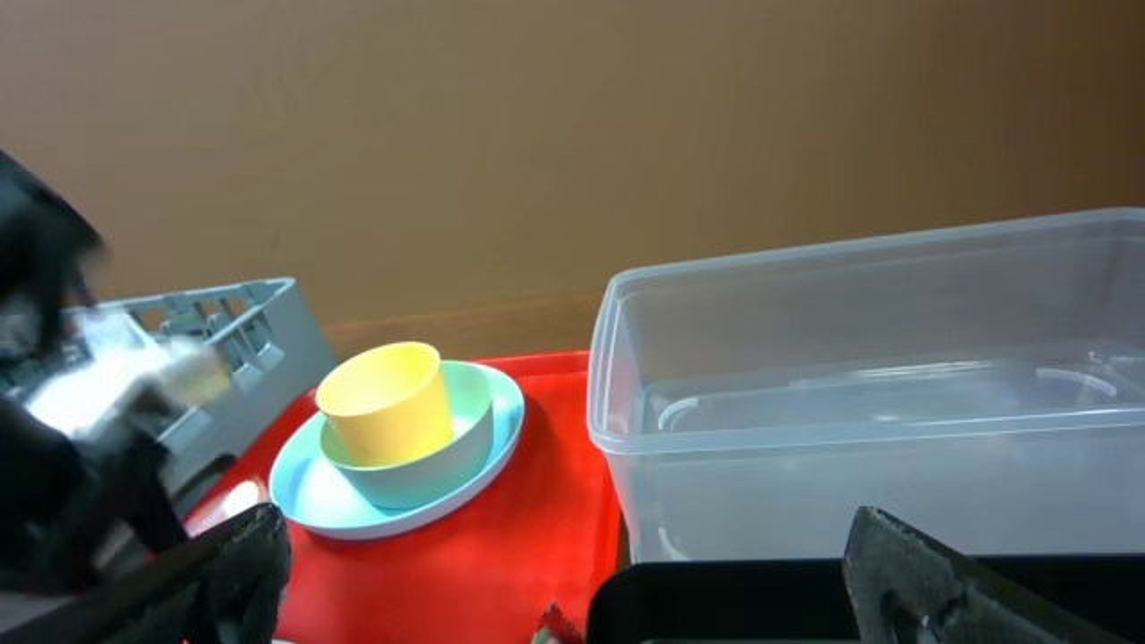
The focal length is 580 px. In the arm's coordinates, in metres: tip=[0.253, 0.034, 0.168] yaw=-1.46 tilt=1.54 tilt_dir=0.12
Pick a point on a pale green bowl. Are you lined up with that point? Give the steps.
Pale green bowl: pixel (457, 455)
Going straight down, the gripper lands: below the image
Offset right in the image ~ -0.096 m
Offset up in the image ~ 0.207 m
Image right, in the arm's axes = (cos(yaw), sin(yaw)) = (cos(-1.46), sin(-1.46)) = (0.111, -0.994)
Image up, in the arm's axes = (-sin(yaw), cos(yaw)) = (0.994, 0.111)
Move = offset right * image right + offset up * image up = -0.096 * (0.111, -0.994) + 0.207 * (0.994, 0.111) = (0.195, 0.118) m
New position = tip + move = (0.253, 0.034) + (0.195, 0.118) = (0.448, 0.152) m
Length of the move = sqrt(0.195**2 + 0.118**2) = 0.228 m
Lined up (within 0.02 m)? 0.228 >= 0.02, so no
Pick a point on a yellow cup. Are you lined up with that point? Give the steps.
Yellow cup: pixel (385, 403)
Going straight down, the gripper lands: below the image
Offset right in the image ~ -0.131 m
Offset up in the image ~ 0.216 m
Image right, in the arm's axes = (cos(yaw), sin(yaw)) = (cos(-1.46), sin(-1.46)) = (0.111, -0.994)
Image up, in the arm's axes = (-sin(yaw), cos(yaw)) = (0.994, 0.111)
Move = offset right * image right + offset up * image up = -0.131 * (0.111, -0.994) + 0.216 * (0.994, 0.111) = (0.200, 0.154) m
New position = tip + move = (0.253, 0.034) + (0.200, 0.154) = (0.453, 0.188) m
Length of the move = sqrt(0.200**2 + 0.154**2) = 0.252 m
Lined up (within 0.02 m)? 0.252 >= 0.02, so no
